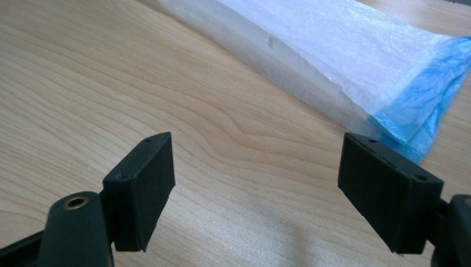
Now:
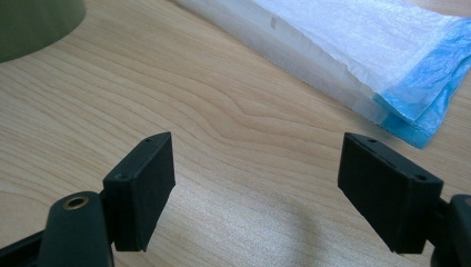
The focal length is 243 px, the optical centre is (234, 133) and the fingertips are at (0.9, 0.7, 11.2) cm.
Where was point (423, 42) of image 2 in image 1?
[415, 61]
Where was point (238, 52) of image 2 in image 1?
[236, 70]
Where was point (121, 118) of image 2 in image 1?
[122, 136]
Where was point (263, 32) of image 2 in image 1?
[261, 50]
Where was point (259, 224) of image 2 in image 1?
[256, 244]
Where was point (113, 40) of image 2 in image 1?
[115, 56]
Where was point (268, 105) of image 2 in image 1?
[266, 123]
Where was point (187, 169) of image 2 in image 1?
[185, 188]
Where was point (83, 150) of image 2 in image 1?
[84, 169]
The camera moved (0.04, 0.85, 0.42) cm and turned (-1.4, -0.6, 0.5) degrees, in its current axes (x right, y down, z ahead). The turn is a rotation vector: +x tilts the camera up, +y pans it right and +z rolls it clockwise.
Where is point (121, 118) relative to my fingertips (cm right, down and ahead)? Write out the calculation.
Same point in image 1: (122, 136)
Lens distortion: small
With the camera's turn undone = (122, 136) rotated by (1.4, 0.6, -0.5) degrees = (125, 131)
Parallax in y = 131 − 118 = 13 px
Pixels from centre = 131 − 133 = -2 px
Depth = (focal length × move down − pixels from centre × move ahead) / parallax = (243 × 0.85 − (-2) × 0.42) / 13 = (206.55 − (-0.84)) / 13 = 207.39 / 13 = 16.0 cm
Right of the camera = (x − centre x) × depth / focal length = (121 − 234) × 16.0 / 243 = -7.4 cm
Down from the camera = (y − centre y) × depth / focal length = (118 − 133) × 16.0 / 243 = -1.0 cm
Offset = (right, down, depth) − fingertips = (-7.4, -1.0, 16.0) − (0.9, 0.7, 11.2) = (-8.3, -1.7, 4.8) cm
Between the fingers? no
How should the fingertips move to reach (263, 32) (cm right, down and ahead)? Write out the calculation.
Same point in image 1: (261, 50)
Lens distortion: small
With the camera's turn undone = (261, 50) rotated by (1.4, 0.6, -0.5) degrees = (263, 43)
Parallax in y = 43 − 32 = 11 px
Pixels from centre = 43 − 133 = -90 px
Depth = (focal length × move down − pixels from centre × move ahead) / parallax = (243 × 0.85 − (-90) × 0.42) / 11 = (206.55 − (-37.8)) / 11 = 244.35 / 11 = 22.2 cm
Right of the camera = (x − centre x) × depth / focal length = (263 − 234) × 22.2 / 243 = 2.6 cm
Down from the camera = (y − centre y) × depth / focal length = (32 − 133) × 22.2 / 243 = -9.2 cm
Offset = (right, down, depth) − fingertips = (2.6, -9.2, 22.2) − (0.9, 0.7, 11.2) = (1.7, -9.9, 11.0) cm
Between the fingers? no
